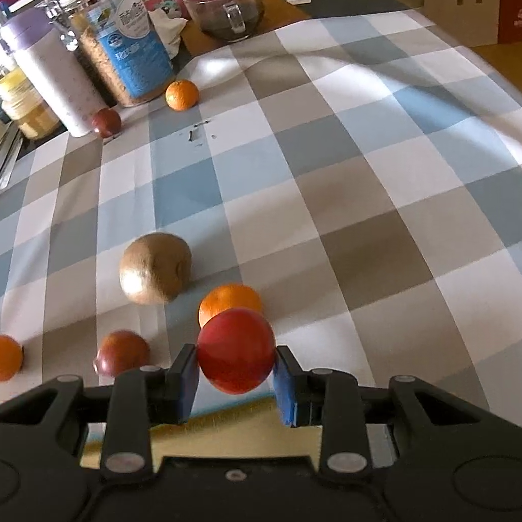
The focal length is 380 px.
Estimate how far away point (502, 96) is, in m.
0.29
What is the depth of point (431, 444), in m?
0.06
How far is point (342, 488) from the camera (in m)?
0.05
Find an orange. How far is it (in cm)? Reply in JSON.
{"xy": [227, 296], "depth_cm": 23.4}
